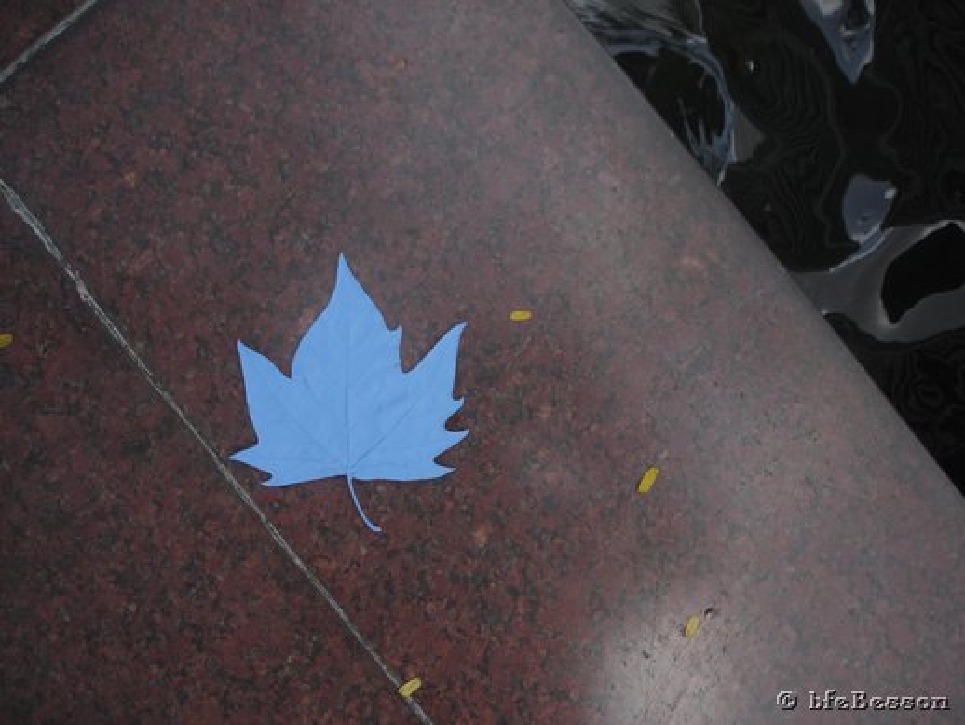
How much distance separates the camera from the maple leaf shape? Report lengths in metres. Reply in plain English.

0.868 m from the camera.

From the camera, how far is point column 779, row 315? Report lengths in metres. Reply in plain English.

It's about 0.926 m away.

What's the spatial distance between point column 403, row 442 and the maple leaf shape at pixel column 351, row 401? Report lengths in metres. Reply in plain English.

They're about 0.044 m apart.

Give the depth of point column 567, row 558 relative to the camera. Report lengths in metres. Reply in plain English.

About 0.901 m from the camera.

Depth estimate for point column 403, row 442, please. Report lengths in metres. Reply in plain English.

I'd say 0.883 m.

Where along the depth axis is point column 628, row 366, counting from the camera? Report lengths in metres. Reply in plain English.

It's roughly 0.915 m from the lens.

how far point column 779, row 315 from point column 628, row 366
Report lengths in metres. Reply in plain English.

Looks like 0.108 m.

